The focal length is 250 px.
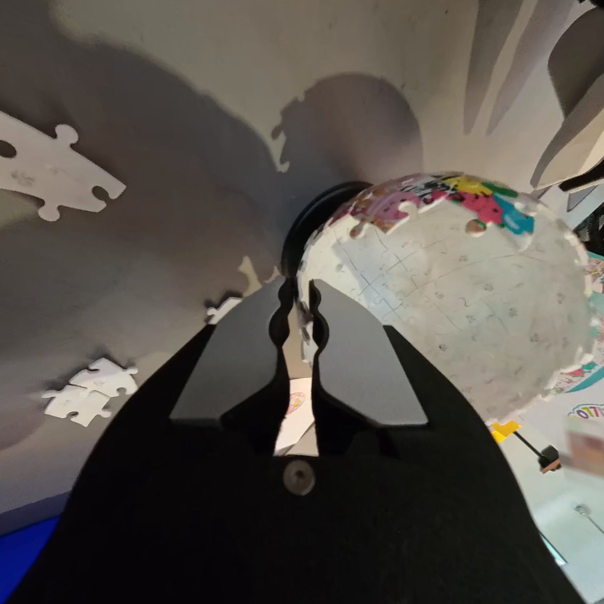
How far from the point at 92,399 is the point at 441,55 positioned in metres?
0.279

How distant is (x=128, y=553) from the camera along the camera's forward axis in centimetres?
4.0

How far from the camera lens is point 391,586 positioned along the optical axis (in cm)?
3.7

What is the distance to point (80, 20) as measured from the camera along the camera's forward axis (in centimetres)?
7.7

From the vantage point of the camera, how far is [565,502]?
13.675ft

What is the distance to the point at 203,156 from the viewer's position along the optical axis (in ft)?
0.368

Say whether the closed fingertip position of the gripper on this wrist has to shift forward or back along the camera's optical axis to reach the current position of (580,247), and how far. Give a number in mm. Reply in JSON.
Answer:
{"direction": "back", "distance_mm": 53}

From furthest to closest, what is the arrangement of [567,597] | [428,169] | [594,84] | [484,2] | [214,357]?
[428,169] → [484,2] → [594,84] → [214,357] → [567,597]

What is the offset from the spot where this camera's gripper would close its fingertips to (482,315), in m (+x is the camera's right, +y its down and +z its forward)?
(0.107, 0.018, 0.006)

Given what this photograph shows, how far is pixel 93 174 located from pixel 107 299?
60 mm

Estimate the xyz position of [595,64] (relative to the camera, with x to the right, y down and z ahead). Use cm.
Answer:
(12.9, -10.5, 11.2)

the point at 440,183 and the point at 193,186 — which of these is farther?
the point at 193,186

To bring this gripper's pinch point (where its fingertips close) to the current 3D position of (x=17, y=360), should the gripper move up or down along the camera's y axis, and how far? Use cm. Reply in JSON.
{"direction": "down", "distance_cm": 4.0}

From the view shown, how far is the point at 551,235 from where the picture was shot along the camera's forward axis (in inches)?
3.64

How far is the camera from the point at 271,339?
88 mm

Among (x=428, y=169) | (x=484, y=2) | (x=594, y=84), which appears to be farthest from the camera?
(x=428, y=169)

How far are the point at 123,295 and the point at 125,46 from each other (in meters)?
0.100

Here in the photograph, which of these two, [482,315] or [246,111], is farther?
[482,315]

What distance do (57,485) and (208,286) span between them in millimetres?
203

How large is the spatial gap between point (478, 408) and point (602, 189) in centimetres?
40.5

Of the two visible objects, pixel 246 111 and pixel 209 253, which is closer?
pixel 246 111

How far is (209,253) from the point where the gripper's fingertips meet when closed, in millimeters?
53

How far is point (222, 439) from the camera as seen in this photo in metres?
0.059

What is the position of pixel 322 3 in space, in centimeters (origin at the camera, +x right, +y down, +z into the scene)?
(0.8, -11.7, 10.0)

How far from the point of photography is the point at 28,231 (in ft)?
0.329

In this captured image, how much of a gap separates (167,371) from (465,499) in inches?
3.03

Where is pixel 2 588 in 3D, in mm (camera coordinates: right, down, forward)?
(-210, 200, 177)
